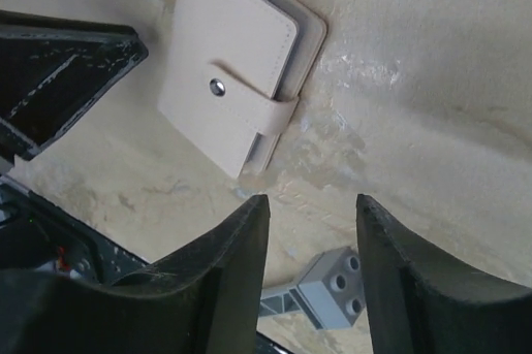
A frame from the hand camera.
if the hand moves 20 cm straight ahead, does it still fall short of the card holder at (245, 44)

No.

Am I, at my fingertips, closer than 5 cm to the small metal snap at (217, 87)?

No.

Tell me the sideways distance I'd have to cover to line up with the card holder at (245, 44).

3.0 cm to the left.

